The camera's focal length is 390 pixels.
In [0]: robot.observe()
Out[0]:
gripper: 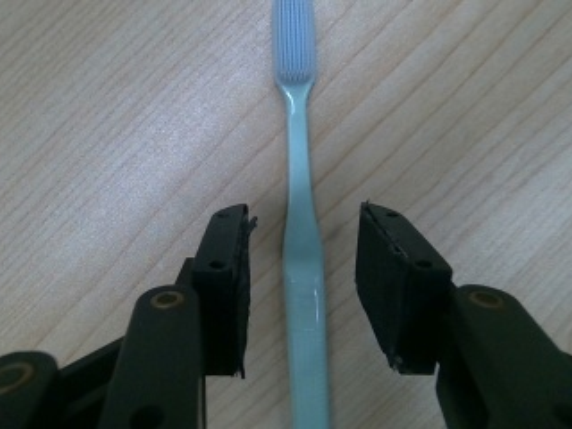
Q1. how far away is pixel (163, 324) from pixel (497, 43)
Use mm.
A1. 121 millimetres.

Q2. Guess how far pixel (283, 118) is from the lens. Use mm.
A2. 120 millimetres.

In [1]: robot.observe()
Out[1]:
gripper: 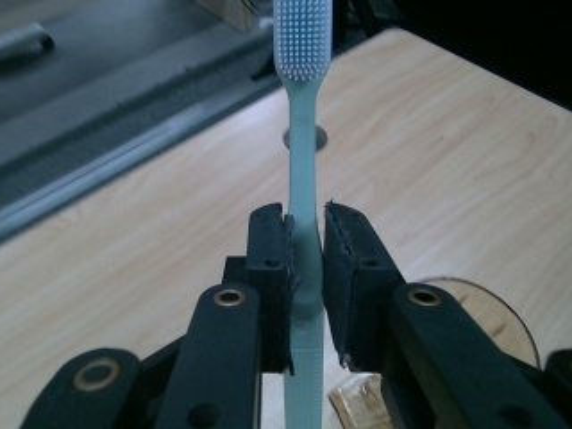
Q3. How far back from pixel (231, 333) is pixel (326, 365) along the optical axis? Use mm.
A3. 232 millimetres.

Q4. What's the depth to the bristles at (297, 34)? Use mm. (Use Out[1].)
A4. 85 millimetres.

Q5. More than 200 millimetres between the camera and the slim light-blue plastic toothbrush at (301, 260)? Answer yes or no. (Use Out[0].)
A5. No.

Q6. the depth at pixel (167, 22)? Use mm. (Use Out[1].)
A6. 1844 millimetres.

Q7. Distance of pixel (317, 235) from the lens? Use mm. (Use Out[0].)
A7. 121 millimetres.

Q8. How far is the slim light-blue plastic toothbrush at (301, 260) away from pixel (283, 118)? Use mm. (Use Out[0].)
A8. 44 millimetres.

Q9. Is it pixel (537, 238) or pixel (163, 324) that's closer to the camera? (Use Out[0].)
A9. Pixel (163, 324).

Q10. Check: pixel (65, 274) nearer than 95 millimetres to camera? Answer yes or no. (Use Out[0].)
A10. No.

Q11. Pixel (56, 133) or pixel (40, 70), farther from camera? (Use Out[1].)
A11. Pixel (40, 70).

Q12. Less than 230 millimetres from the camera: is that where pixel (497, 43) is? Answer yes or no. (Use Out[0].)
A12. Yes.

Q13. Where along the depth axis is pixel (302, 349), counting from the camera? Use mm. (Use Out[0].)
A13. 126 millimetres.

